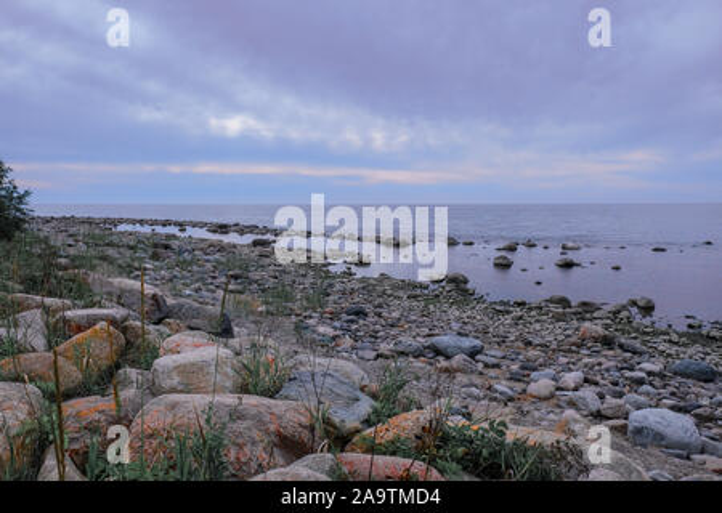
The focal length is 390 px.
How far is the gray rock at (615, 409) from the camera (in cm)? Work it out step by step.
Edges: (599, 409), (628, 409)
Physical size ≈ 35.3 cm
Size in pixels = 628 − 599 = 29 px
Depth = focal length × physical size / size in pixels = 390 × 35.3 / 29 = 474.7 cm
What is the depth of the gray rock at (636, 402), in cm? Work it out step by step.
Edges: (625, 403), (649, 400)
Physical size ≈ 33.1 cm
Size in pixels = √((649 − 625)² + (403 − 400)²) = 24 px
Depth = focal length × physical size / size in pixels = 390 × 33.1 / 24 = 537.9 cm
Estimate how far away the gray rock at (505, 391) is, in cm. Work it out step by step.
Edges: (491, 384), (515, 398)
Physical size ≈ 39.2 cm
Size in pixels = √((515 − 491)² + (398 − 384)²) = 28 px
Depth = focal length × physical size / size in pixels = 390 × 39.2 / 28 = 546.0 cm
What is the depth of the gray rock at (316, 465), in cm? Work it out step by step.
Edges: (296, 460), (345, 477)
Physical size ≈ 30.5 cm
Size in pixels = √((345 − 296)² + (477 − 460)²) = 52 px
Depth = focal length × physical size / size in pixels = 390 × 30.5 / 52 = 228.8 cm
